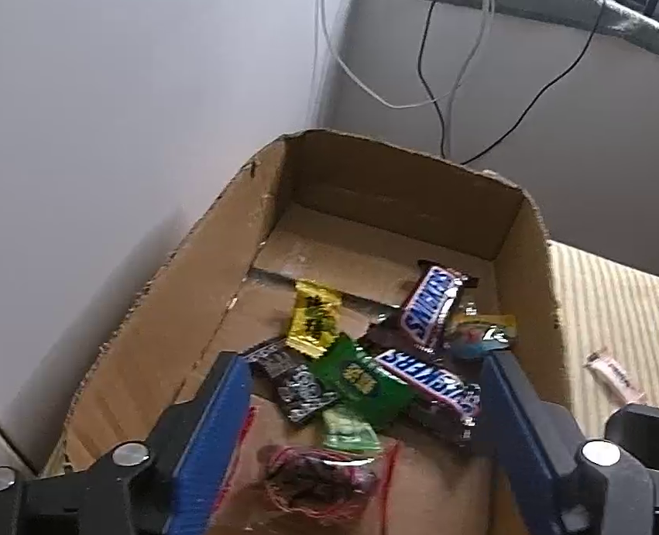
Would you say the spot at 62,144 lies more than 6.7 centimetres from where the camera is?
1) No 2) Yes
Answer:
2
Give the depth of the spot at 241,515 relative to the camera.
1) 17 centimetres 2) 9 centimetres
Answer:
1
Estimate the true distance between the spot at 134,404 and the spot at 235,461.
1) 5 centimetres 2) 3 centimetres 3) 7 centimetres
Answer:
1
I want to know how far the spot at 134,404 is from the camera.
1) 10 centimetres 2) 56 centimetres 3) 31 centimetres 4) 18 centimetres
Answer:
4
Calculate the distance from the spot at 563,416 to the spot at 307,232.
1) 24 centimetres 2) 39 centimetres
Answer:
1
